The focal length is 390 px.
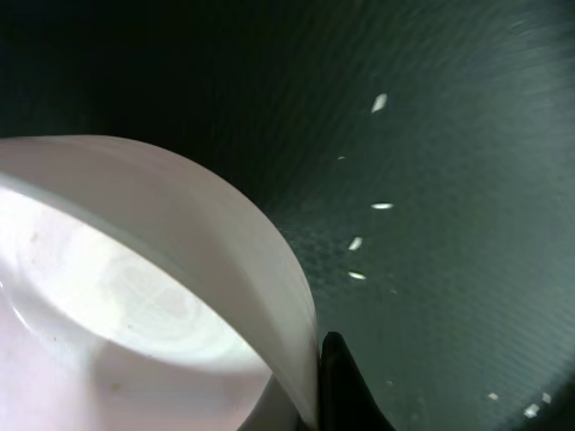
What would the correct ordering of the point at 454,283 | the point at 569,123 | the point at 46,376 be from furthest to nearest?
the point at 454,283, the point at 569,123, the point at 46,376

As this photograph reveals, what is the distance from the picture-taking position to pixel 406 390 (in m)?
0.202

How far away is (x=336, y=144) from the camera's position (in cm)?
15.6

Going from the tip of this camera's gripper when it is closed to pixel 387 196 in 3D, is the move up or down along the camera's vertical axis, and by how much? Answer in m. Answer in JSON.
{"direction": "up", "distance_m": 0.042}

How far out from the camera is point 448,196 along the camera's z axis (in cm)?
16.4

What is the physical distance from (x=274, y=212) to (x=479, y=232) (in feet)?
0.306

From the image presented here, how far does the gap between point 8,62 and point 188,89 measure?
6.1cm

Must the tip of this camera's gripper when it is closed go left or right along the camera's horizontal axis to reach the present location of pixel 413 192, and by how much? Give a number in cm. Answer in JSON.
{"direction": "right", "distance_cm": 4.7}

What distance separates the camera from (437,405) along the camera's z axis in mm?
206

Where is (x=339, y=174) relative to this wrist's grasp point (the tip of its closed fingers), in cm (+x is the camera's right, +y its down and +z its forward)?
(1.4, -5.1, 6.5)

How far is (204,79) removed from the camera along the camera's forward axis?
0.481 ft

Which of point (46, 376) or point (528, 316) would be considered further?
point (528, 316)

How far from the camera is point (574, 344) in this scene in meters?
0.193

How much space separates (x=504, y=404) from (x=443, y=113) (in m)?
0.169

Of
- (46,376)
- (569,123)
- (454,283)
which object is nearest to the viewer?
(46,376)

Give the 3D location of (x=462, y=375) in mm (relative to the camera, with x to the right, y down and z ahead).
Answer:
(94, 86, 200)

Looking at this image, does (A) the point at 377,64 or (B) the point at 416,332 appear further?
(B) the point at 416,332

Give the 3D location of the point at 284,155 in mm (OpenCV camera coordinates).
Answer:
(-1, -24, 157)

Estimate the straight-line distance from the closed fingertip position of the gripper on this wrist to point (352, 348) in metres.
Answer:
0.105

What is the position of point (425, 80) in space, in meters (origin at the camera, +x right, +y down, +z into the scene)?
(0.054, -0.053, 0.147)

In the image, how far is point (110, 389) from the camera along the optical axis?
136mm

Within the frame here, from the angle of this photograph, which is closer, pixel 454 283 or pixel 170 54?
pixel 170 54

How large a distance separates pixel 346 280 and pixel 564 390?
0.146 metres

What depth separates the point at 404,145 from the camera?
0.512 feet

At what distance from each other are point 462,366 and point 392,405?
43 mm

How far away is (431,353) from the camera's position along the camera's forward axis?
19.4cm
